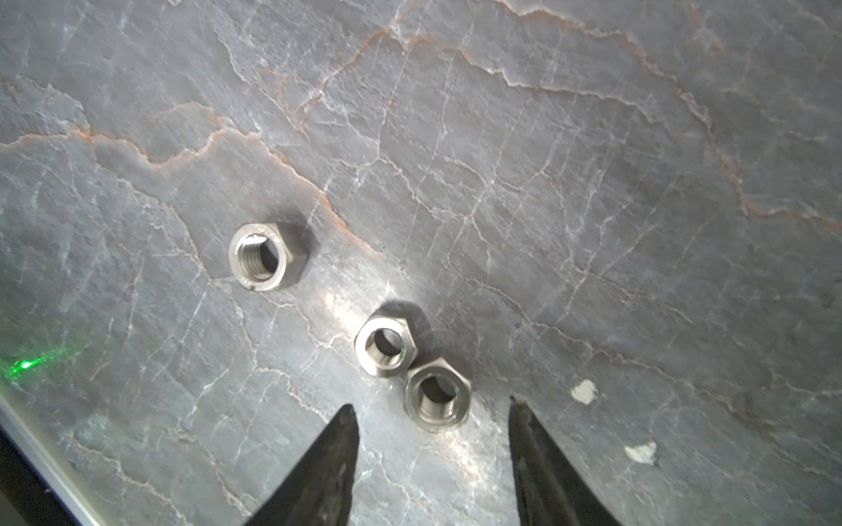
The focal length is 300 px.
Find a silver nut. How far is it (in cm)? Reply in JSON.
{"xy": [267, 254], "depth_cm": 11.8}
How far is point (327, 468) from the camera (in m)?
0.072
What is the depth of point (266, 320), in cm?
12.4
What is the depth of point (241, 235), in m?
0.108
